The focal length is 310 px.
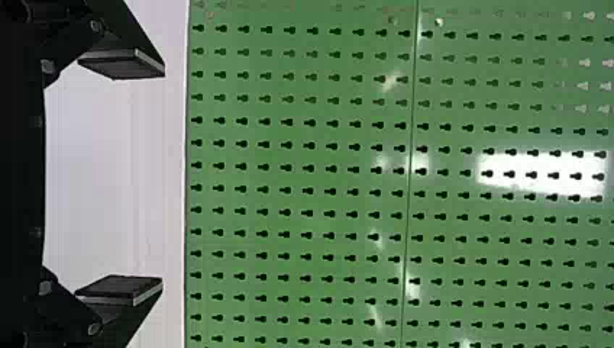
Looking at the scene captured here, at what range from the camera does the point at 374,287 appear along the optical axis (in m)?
0.64

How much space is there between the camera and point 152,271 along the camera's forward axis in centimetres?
64.6

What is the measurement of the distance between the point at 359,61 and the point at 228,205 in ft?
1.30

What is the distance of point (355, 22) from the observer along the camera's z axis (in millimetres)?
631

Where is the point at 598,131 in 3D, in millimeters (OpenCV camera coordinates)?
(606, -93, 642)

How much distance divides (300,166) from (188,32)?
0.35 m

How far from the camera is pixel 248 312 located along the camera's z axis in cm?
64.7

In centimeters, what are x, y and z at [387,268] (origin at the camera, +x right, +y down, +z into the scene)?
(16.7, 19.1, 64.1)

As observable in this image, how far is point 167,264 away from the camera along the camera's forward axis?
647 mm

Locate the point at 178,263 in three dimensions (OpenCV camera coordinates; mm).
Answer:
(-266, 181, 650)

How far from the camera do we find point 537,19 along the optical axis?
630 millimetres

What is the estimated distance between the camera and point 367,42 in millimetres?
633

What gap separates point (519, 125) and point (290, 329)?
0.63 m

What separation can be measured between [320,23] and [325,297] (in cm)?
56.5

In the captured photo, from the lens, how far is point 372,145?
2.130ft

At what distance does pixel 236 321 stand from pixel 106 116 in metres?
0.49

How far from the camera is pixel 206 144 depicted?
2.100ft
